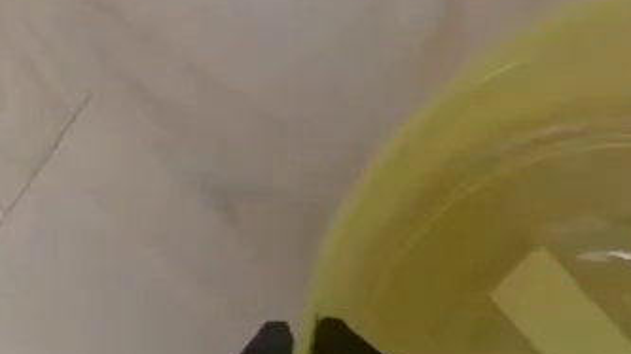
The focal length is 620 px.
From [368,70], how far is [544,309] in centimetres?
5.4

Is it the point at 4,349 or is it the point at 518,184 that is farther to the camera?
the point at 4,349

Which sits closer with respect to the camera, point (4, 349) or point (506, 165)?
point (506, 165)

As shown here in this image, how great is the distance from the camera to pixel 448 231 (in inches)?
4.59

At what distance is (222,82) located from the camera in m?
0.119

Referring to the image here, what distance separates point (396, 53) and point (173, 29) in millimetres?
42

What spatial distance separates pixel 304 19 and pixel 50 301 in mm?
85

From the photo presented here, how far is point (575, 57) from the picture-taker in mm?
108

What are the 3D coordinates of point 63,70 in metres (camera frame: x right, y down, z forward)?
(-0.053, -0.022, 0.124)

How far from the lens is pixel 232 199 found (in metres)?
0.122

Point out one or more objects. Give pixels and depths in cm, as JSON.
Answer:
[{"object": "yellow bowl", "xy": [607, 256], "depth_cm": 11.3}]

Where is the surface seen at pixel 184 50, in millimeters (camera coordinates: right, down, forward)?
(-26, -24, 119)

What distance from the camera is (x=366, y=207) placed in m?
0.118

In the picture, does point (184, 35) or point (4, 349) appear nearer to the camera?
point (184, 35)

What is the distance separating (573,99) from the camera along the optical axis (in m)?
0.109

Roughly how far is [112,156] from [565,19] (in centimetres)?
8.7

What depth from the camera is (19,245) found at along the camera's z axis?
134mm

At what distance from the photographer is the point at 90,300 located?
0.133m
